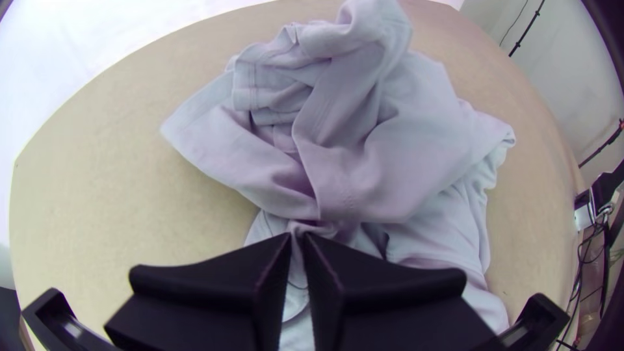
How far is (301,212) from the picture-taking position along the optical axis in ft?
0.401

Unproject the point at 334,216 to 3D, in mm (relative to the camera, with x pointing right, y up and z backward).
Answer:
(19, -20, -117)

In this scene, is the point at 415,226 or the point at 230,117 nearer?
the point at 415,226

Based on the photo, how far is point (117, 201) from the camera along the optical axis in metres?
0.143

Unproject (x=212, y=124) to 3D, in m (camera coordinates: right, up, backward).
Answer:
(-0.060, 0.038, -0.147)

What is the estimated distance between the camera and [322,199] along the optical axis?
0.381ft

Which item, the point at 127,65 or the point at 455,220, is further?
the point at 127,65

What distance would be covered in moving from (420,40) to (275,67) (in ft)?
0.941

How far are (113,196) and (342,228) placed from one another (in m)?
0.184

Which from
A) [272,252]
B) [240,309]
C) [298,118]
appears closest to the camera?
[240,309]

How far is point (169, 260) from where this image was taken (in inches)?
5.18

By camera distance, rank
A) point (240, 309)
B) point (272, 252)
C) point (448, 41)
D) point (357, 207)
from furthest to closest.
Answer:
point (448, 41) > point (357, 207) > point (272, 252) > point (240, 309)

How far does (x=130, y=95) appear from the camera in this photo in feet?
0.614

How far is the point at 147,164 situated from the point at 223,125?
0.263ft

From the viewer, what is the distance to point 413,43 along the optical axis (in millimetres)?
259

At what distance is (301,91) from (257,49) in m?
0.045

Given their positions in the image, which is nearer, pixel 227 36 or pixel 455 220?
pixel 455 220

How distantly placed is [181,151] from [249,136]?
50 mm

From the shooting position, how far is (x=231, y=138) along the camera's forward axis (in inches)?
5.56

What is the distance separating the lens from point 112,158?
15.7cm

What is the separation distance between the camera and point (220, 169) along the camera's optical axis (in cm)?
13.2

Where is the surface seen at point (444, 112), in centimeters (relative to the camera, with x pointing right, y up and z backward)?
(10.6, 4.8, -13.2)

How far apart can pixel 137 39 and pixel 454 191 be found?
0.423 meters
